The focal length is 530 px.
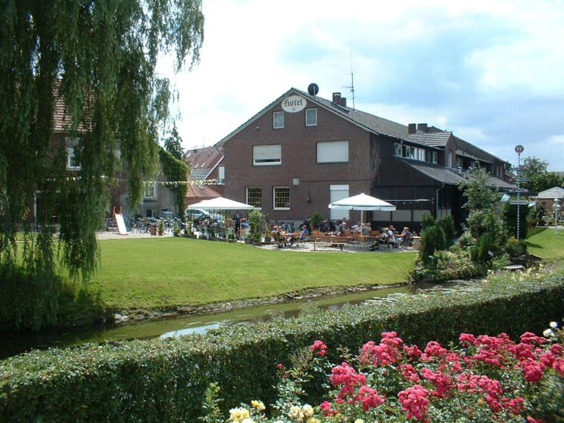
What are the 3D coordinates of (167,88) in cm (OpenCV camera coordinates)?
(-287, -306, 1334)

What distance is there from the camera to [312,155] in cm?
3544

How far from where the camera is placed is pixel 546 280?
11.6 m

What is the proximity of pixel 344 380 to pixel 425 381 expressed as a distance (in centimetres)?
113

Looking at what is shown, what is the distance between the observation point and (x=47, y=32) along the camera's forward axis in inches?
423

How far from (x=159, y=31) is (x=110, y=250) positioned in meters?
10.2

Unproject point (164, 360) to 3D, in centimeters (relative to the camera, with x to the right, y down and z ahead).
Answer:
(-129, 163, 584)

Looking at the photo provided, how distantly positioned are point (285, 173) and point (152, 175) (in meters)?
23.3

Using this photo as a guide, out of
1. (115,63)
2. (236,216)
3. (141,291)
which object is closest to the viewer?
(115,63)

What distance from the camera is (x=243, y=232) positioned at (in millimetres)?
28766

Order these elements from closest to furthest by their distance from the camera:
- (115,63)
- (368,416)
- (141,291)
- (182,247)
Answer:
(368,416) → (115,63) → (141,291) → (182,247)

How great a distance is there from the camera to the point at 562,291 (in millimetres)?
11188

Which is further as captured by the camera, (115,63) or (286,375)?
(115,63)

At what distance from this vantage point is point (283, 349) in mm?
6711

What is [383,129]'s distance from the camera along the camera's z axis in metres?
36.8

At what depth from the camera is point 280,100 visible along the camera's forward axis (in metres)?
36.4

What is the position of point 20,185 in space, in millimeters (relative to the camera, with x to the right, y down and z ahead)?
(-5482, -549, 11195)

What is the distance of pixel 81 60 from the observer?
1100 cm

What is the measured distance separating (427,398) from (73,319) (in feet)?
35.7

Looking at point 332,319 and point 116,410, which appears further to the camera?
point 332,319

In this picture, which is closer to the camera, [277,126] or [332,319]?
[332,319]

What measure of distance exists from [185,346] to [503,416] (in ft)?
11.3

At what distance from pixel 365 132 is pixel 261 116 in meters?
7.84
